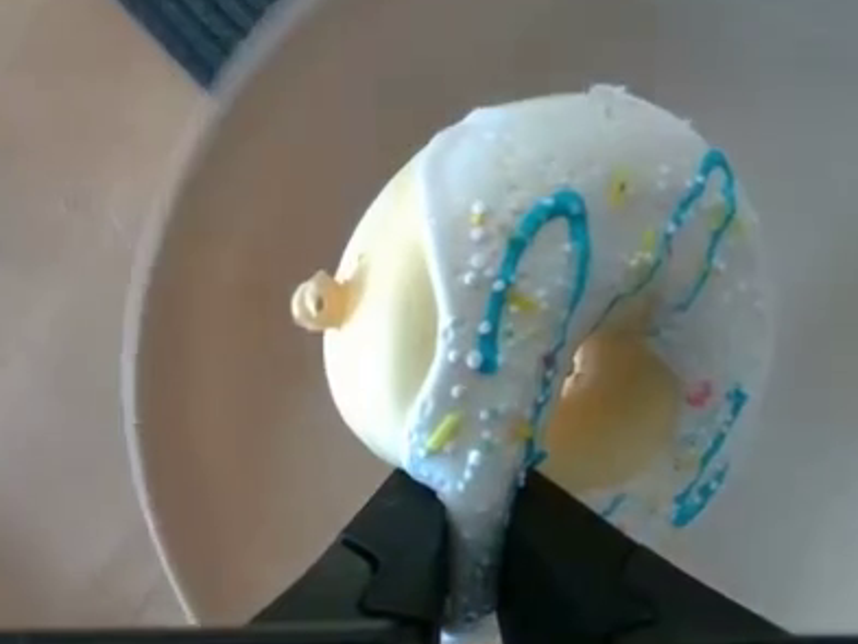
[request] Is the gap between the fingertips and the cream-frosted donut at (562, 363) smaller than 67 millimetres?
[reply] Yes.
